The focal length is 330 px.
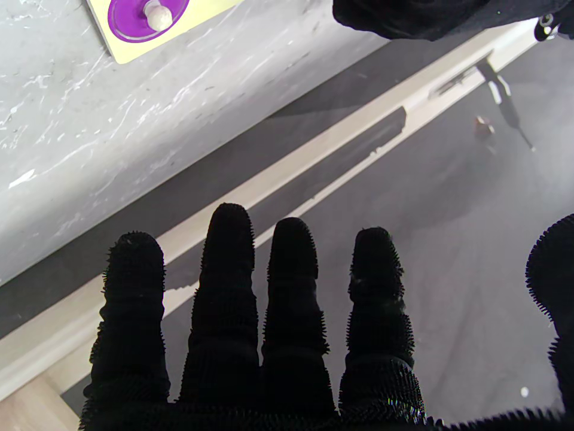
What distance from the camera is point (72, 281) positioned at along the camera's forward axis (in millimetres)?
426

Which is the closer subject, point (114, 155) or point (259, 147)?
point (114, 155)

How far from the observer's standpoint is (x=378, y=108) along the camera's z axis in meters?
0.641

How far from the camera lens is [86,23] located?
0.161 metres

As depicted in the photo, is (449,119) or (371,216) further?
(449,119)

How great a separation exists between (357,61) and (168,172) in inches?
16.14

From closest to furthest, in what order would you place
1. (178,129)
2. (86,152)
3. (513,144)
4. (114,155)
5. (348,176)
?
(86,152)
(114,155)
(178,129)
(348,176)
(513,144)

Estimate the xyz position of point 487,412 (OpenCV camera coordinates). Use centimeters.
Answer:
(41.0, 40.3, 65.5)

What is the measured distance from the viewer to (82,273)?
432 millimetres

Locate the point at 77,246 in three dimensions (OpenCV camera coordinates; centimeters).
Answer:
(-27.8, 4.2, 43.4)

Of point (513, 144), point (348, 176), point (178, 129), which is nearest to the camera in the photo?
point (178, 129)

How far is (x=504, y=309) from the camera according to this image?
0.701 meters

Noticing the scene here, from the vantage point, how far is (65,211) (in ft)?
1.121

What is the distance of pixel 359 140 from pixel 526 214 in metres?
0.460

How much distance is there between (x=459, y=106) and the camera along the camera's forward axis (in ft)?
2.334

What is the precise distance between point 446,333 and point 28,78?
0.728 meters

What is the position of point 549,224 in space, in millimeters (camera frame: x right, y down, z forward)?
(627, 21, 772)

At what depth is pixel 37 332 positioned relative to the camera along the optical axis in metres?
0.402

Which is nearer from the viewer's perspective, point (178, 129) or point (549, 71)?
point (178, 129)

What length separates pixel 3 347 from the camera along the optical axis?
1.271ft

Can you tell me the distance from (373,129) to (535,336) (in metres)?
0.594

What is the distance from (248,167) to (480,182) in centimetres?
51.8

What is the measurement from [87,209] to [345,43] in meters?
0.419
